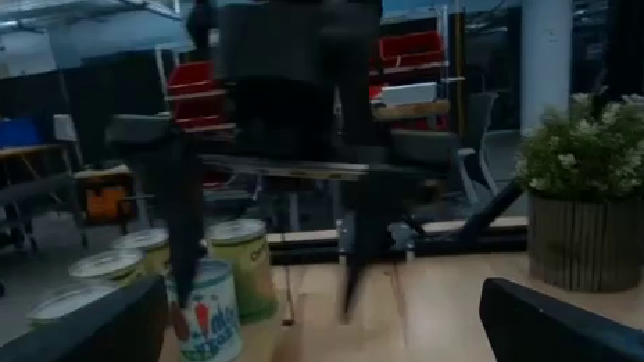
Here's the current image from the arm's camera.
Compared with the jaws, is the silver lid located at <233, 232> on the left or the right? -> Left.
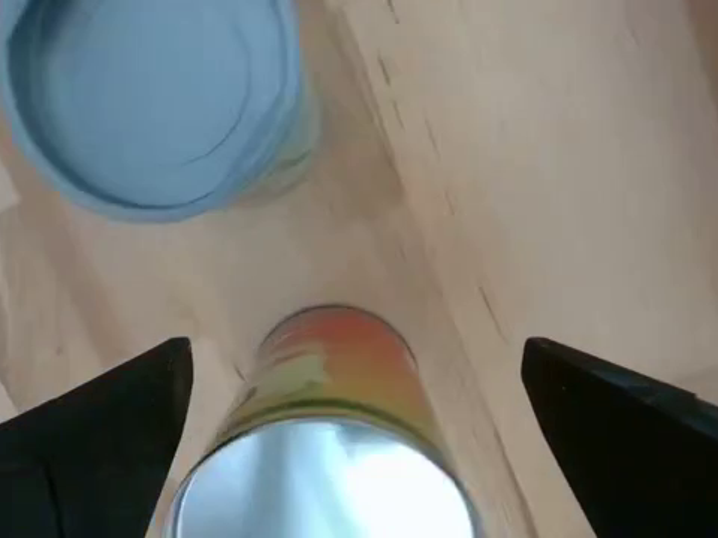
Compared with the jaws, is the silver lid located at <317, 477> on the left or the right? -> Left.
